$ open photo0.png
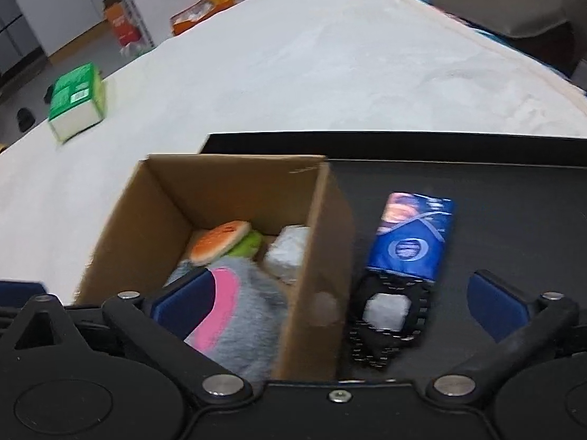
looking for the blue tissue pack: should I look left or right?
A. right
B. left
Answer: A
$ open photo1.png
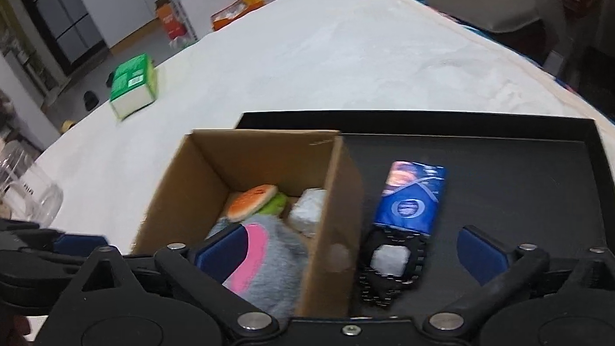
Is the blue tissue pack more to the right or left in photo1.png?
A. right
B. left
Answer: A
